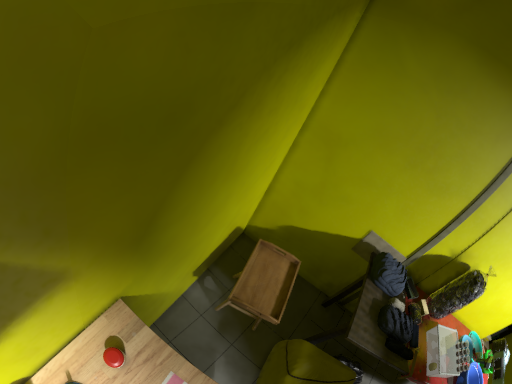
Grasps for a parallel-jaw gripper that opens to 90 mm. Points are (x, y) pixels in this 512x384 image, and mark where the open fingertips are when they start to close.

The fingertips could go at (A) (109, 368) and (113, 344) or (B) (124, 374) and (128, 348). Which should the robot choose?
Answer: A

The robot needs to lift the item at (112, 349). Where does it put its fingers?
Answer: [[112, 370], [118, 345]]

